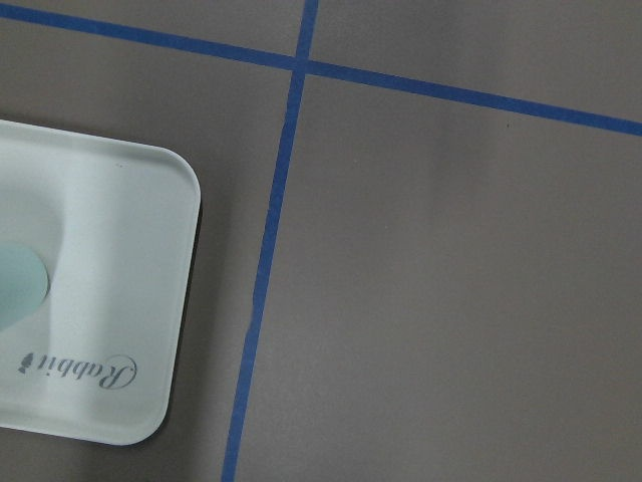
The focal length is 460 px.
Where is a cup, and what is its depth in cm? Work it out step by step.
Location: (16, 285)
Edges: (25, 246), (25, 317)
Size in the image = 317 - 246 = 71 px
Physical size ≈ 5.4 cm
Depth = focal length · physical size / size in the image = 460 · 5.4 / 71 = 35.0 cm
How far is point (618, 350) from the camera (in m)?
0.368
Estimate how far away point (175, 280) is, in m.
0.353
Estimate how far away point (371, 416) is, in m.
0.365
